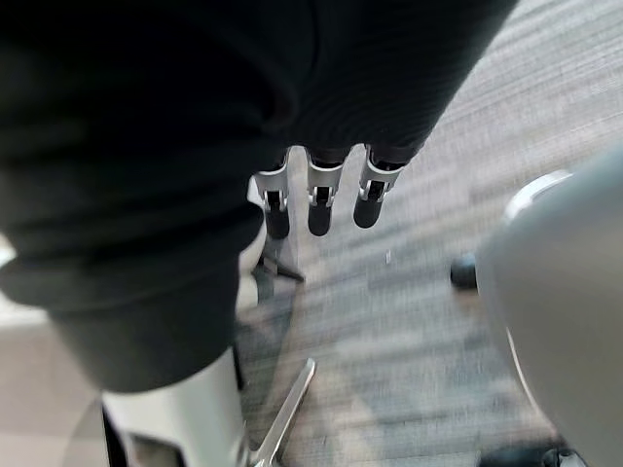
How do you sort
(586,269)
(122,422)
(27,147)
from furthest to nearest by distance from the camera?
(586,269) > (122,422) > (27,147)

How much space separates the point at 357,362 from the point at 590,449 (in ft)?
1.60

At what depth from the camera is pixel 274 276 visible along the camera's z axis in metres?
0.74

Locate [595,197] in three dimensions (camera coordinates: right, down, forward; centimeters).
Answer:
(13.5, -2.2, 13.5)

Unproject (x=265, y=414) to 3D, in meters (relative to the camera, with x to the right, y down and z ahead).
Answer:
(-0.088, 0.400, 0.704)

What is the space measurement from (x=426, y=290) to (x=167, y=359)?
0.59 meters

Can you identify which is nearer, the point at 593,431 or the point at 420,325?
the point at 593,431

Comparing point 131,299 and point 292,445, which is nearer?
point 131,299

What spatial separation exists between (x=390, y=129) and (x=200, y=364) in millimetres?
74

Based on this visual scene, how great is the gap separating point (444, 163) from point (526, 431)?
1.599 feet

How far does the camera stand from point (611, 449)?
14.3 centimetres

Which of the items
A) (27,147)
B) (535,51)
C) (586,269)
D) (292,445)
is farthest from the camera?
(292,445)

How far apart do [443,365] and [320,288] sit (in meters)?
0.28

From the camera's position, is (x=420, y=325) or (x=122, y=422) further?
(x=420, y=325)

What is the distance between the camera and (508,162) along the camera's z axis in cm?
53.3

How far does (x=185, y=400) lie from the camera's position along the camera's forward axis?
0.07 metres

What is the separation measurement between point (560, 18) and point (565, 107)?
171 millimetres

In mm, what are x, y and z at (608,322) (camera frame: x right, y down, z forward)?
(135, 33, 128)

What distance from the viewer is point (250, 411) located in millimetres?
724

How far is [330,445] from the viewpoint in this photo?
63.0cm

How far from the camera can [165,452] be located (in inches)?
3.31

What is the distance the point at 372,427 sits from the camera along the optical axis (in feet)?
1.96

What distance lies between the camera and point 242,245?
0.201 feet
